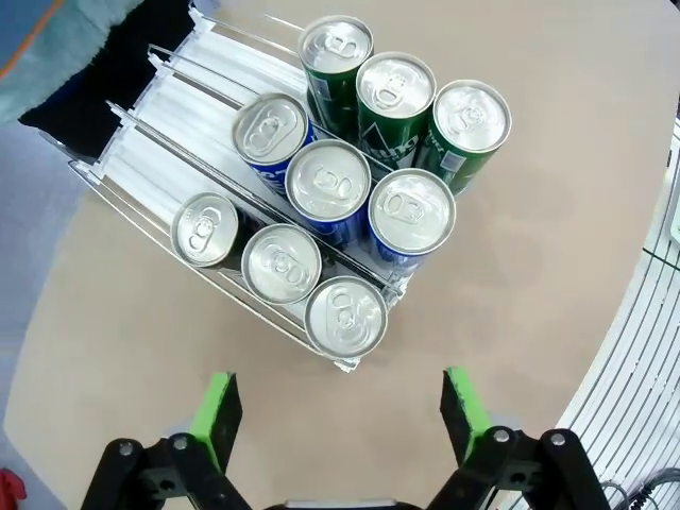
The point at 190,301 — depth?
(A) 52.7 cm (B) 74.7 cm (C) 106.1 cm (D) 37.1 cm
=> (D) 37.1 cm
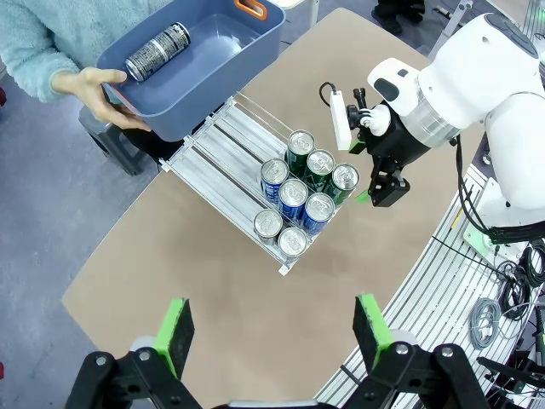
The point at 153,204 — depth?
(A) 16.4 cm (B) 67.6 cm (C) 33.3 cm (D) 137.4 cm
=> (B) 67.6 cm
